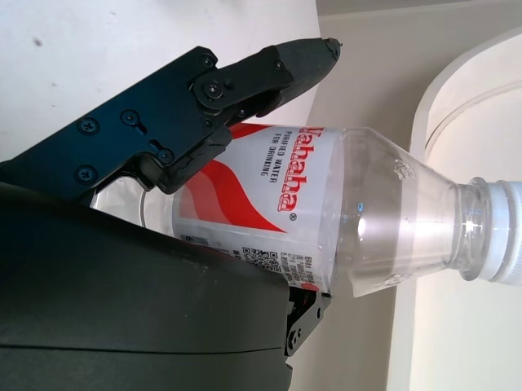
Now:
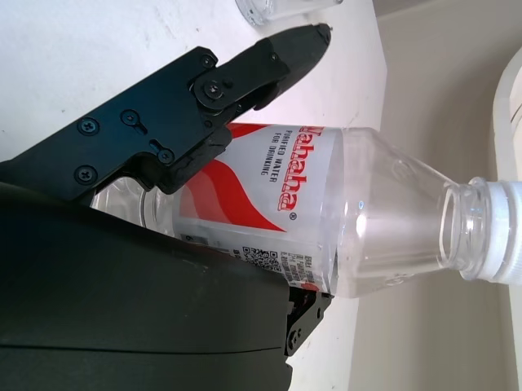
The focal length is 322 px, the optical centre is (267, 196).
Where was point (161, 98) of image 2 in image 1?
on the gripper
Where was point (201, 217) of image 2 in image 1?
moved
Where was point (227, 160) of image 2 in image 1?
moved
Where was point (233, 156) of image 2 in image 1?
moved
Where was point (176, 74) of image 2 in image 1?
on the gripper
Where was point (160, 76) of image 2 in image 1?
on the gripper
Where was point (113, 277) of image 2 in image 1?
on the gripper
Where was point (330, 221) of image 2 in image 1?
moved
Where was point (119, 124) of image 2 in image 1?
on the gripper
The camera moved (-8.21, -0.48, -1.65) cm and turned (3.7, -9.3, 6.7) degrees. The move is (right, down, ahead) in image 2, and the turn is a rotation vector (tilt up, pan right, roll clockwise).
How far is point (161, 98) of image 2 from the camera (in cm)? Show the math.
Same point in image 1: it moves with the camera, so can't triangulate
Depth ≈ 7.5 cm
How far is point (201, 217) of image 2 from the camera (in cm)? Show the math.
Same point in image 1: it moved, so can't triangulate
Depth ≈ 10.2 cm
